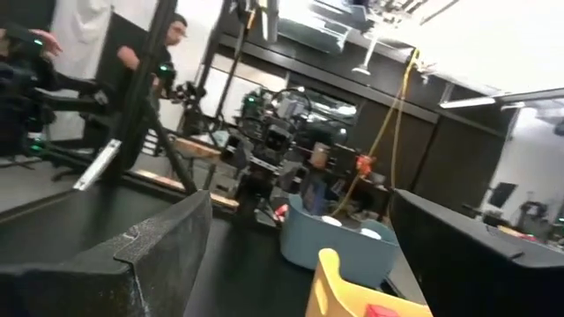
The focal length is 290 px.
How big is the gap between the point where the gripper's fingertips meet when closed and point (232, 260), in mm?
485

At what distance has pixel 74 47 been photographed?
2441 millimetres

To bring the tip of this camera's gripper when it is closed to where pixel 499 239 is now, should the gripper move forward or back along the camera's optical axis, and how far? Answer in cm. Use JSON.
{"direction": "back", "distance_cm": 4.2}

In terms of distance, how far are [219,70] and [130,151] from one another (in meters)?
3.184

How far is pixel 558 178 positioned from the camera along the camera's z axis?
3955 millimetres

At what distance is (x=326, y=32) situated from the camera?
11.874ft

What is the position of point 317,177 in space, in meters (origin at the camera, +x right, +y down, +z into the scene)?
(0.500, 0.279, 3.783)

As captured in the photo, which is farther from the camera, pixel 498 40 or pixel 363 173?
pixel 363 173

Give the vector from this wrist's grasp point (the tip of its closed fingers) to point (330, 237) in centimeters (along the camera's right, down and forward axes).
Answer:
(9.6, 15.1, 48.7)

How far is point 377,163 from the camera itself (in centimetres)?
441.9

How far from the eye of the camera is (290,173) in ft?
1.987

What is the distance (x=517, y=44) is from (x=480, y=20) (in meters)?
0.483

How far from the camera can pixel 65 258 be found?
38.9cm

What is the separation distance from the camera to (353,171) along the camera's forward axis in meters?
3.774

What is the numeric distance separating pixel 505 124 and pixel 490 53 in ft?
6.272

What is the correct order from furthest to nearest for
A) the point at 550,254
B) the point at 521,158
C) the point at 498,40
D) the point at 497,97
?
the point at 521,158 → the point at 497,97 → the point at 498,40 → the point at 550,254

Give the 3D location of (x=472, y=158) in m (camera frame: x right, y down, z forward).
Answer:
(3.067, 0.043, 4.494)

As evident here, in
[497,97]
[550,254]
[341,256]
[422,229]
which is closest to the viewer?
[550,254]

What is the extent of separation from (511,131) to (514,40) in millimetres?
2007

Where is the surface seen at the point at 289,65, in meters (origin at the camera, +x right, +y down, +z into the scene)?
(0.143, -1.337, 4.207)

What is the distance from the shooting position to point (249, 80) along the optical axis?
4.145m

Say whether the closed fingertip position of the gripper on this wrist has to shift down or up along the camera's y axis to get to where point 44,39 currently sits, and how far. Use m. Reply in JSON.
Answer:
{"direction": "up", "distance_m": 0.299}

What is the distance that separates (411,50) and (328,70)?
3.891ft

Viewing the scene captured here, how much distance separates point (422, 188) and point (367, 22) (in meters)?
2.682

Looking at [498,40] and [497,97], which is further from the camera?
[497,97]

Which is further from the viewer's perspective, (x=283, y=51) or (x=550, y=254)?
(x=283, y=51)

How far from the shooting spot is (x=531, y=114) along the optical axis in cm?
411.4
